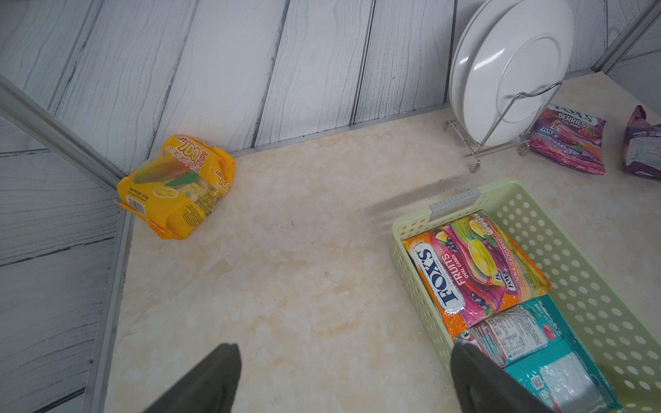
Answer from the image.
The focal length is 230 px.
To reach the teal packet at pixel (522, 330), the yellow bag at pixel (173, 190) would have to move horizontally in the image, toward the right.
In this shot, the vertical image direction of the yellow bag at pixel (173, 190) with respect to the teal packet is up.
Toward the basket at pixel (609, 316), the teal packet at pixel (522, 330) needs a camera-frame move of 0.08 meters right, 0.03 meters up and 0.03 meters back.
